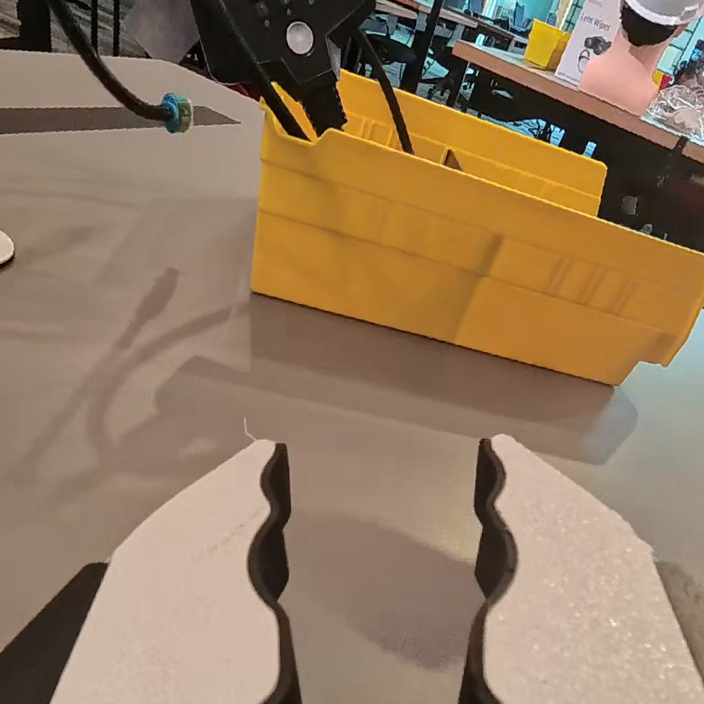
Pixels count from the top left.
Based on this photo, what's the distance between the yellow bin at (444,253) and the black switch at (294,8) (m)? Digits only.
0.138
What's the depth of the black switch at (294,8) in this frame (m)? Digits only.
0.340
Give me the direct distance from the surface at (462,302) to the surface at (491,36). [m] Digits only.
5.821
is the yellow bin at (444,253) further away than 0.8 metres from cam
No.
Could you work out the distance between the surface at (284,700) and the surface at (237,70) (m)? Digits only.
0.328
